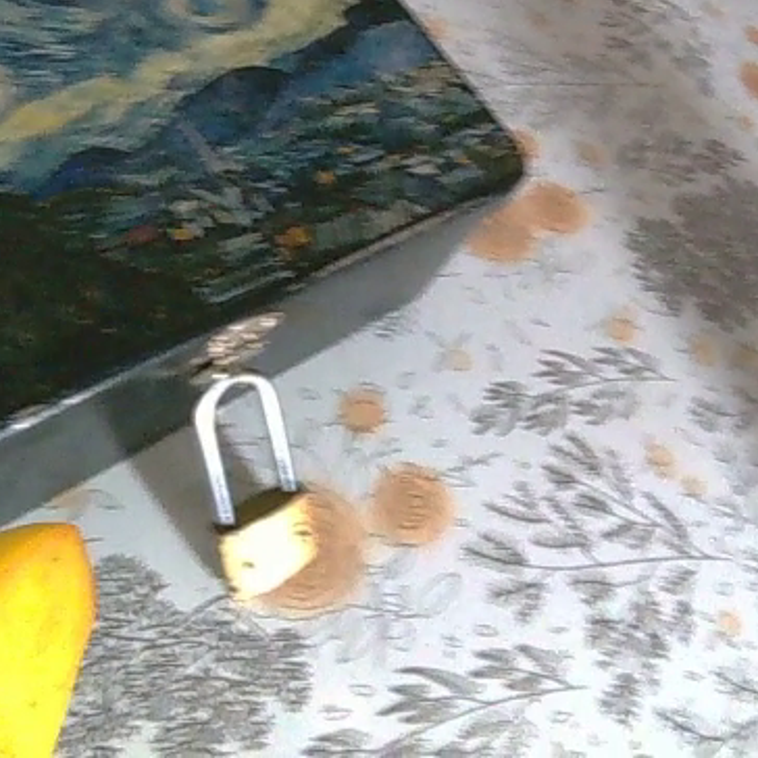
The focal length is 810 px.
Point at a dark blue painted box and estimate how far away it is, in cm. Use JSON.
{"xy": [103, 107], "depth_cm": 21.9}
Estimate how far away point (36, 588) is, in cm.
8.4
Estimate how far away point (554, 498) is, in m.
0.316
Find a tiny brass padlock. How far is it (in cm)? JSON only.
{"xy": [269, 540], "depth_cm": 24.2}
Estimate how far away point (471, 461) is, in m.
0.309
